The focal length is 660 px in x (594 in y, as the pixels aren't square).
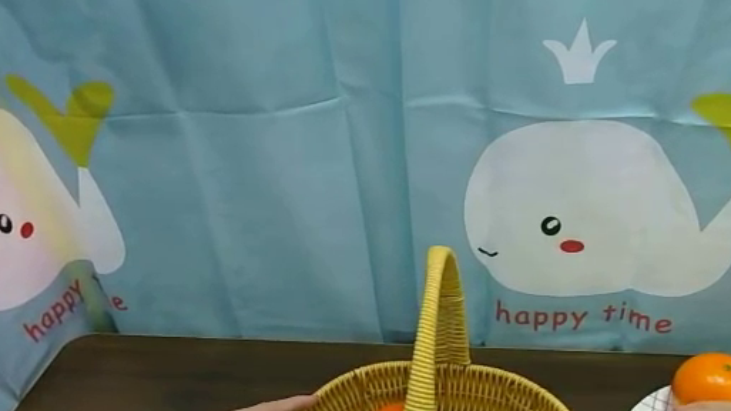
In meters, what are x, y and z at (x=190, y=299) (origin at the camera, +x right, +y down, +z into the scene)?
(-0.187, 0.113, 0.715)

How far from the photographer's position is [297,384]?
0.715 metres

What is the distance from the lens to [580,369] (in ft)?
2.270

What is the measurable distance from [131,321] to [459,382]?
389 mm

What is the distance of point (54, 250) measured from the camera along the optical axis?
2.408 feet

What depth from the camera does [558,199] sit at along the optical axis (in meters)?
0.589

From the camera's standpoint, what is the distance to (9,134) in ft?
2.210

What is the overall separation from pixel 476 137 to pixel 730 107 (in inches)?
7.89

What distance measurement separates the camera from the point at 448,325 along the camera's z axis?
22.11 inches

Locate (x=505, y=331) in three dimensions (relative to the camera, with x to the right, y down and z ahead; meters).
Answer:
(0.151, 0.151, 0.696)

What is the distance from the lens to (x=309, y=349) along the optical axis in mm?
777

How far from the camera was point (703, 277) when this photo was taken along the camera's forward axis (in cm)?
61.1

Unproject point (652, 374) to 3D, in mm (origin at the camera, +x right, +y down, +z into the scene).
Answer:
(301, 195, 659)

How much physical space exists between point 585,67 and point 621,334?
0.330 m

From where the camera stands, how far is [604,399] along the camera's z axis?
635 mm

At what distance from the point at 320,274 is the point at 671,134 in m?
0.355
